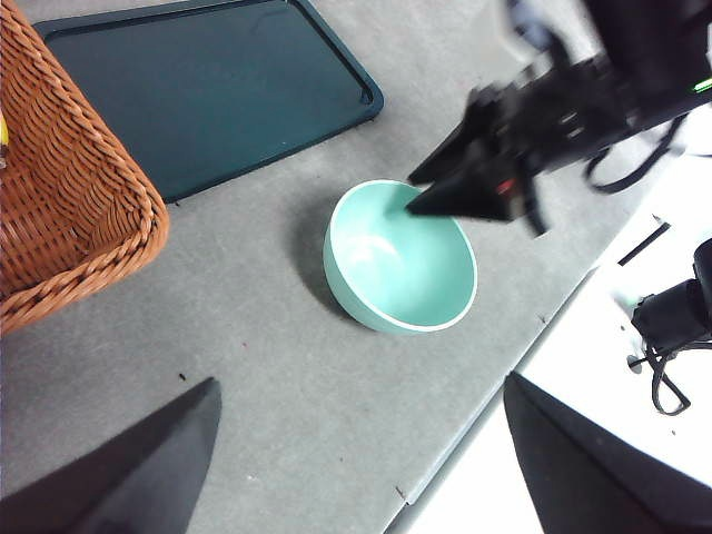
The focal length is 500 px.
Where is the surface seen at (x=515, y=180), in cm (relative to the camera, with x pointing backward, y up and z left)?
(-33.0, 5.7, -9.9)

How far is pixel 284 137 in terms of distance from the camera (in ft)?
1.389

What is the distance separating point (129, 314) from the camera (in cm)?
30.9

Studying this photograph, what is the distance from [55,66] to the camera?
0.946 feet

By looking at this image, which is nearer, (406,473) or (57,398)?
(57,398)

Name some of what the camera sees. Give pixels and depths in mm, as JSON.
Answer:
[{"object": "bowl", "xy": [401, 261], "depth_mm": 420}]

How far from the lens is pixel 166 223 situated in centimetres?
28.3

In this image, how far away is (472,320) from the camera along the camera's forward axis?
434mm

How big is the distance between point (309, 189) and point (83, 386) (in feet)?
0.713

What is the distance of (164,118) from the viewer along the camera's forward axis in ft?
1.240

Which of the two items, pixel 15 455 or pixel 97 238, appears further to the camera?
pixel 97 238

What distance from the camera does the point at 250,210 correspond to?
1.250 ft

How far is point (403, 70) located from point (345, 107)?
11.5cm

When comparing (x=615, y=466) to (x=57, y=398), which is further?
(x=57, y=398)

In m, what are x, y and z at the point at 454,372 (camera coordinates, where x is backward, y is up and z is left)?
(-0.401, -0.083, -0.072)

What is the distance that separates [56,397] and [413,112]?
40.4cm

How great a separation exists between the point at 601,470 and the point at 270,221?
33.0 centimetres

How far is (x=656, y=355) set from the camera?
50.7cm
